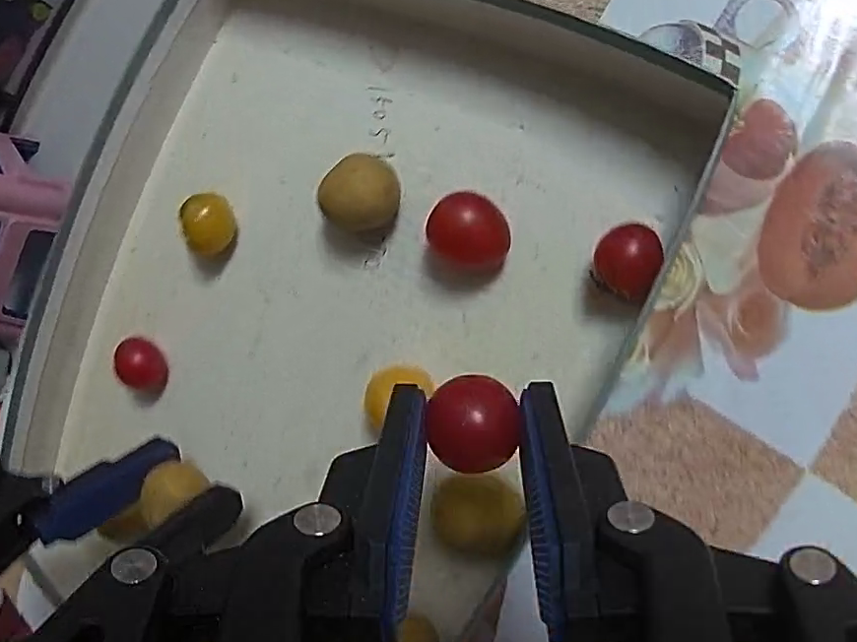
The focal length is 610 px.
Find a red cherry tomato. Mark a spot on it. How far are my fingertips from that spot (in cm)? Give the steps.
Where the fingertips would meet: at (474, 419), depth ≈ 12.9 cm
Red cherry tomato: at (470, 417), depth ≈ 11.5 cm
Forward = object depth - fingertip depth = 11.5 - 12.9 = -1.4 cm
Right of the fingertips ≈ -0.1 cm
Down from the fingertips ≈ -0.4 cm
Total distance = sqrt(forward^2 + right^2 + down^2) = sqrt((-1.4)^2 + (-0.1)^2 + (-0.4)^2) = 1.5 cm
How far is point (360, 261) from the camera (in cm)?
19.5
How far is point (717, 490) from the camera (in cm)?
15.6
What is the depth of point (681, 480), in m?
0.160
